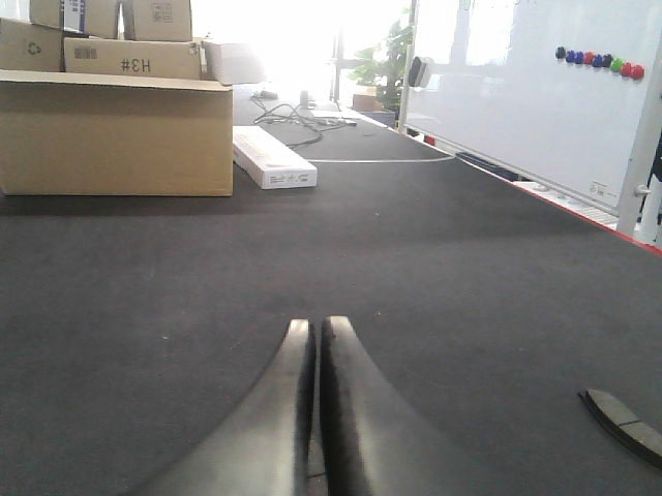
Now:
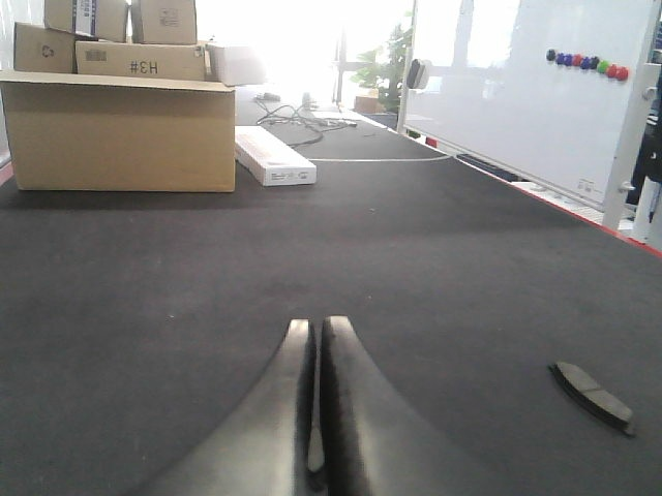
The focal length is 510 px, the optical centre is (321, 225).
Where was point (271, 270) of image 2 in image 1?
[272, 283]
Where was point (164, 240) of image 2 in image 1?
[158, 249]
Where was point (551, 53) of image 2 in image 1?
[561, 50]
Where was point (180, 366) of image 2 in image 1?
[174, 396]
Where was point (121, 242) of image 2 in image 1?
[112, 252]
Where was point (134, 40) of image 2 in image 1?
[126, 37]
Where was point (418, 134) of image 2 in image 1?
[417, 133]
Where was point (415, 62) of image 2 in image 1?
[416, 60]
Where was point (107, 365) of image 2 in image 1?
[93, 396]
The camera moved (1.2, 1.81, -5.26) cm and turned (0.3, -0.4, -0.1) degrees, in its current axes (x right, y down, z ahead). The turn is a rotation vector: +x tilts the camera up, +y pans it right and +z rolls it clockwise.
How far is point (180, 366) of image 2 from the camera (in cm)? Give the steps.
Same point in image 1: (174, 396)
Lens distortion: small
Corrected for the turn = (174, 396) rotated by (-0.3, 0.4, 0.1) degrees = (177, 398)
Shift in y = 398 - 366 = 32 px
Pixels from centre = 398 - 225 = 173 px
Depth = (focal length * move down - pixels from centre * move ahead) / shift = (510 * 1.81 - 173 * (-5.26)) / 32 = (923.1 - (-909.98)) / 32 = 1833.08 / 32 = 57.3 cm
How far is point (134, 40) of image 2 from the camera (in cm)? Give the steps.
Same point in image 1: (126, 37)
Lens distortion: small
Corrected for the turn = (126, 37) rotated by (-0.3, 0.4, 0.1) degrees = (131, 40)
Shift in x = 131 - 134 = -3 px, too small to triangulate
Depth by eye ≈ 119.5 cm
